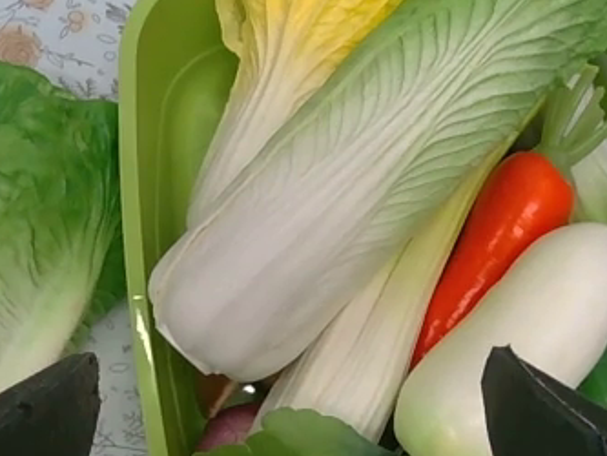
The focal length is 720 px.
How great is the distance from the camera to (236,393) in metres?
0.343

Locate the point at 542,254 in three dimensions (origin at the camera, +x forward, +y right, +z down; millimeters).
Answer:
(305, 102, 12)

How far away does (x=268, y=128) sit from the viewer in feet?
1.128

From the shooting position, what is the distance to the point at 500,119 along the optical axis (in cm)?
30.5

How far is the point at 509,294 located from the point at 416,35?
0.375ft

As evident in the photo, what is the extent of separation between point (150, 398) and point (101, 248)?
3.03 inches

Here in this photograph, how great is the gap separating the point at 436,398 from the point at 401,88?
125mm

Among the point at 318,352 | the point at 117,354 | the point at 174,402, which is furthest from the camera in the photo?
the point at 117,354

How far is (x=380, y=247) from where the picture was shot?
290mm

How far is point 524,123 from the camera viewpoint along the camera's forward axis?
34.9 centimetres

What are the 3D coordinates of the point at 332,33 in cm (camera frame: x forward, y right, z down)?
(34.1, 1.4, -9.0)

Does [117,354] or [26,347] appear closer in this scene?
[26,347]

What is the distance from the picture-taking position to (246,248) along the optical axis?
27.1 centimetres

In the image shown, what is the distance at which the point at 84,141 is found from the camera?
13.33 inches

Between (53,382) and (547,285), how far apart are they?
0.223 m

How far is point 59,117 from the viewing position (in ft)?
1.074

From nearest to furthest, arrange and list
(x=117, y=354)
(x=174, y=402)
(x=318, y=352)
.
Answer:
(x=318, y=352), (x=174, y=402), (x=117, y=354)

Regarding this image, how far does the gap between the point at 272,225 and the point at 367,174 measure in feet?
0.136

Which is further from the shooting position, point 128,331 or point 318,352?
point 128,331

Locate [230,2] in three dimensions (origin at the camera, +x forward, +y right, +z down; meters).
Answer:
(0.385, -0.038, -0.118)

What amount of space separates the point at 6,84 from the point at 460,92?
0.685 feet

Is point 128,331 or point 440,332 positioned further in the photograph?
point 128,331

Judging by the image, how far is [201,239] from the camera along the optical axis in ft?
0.929
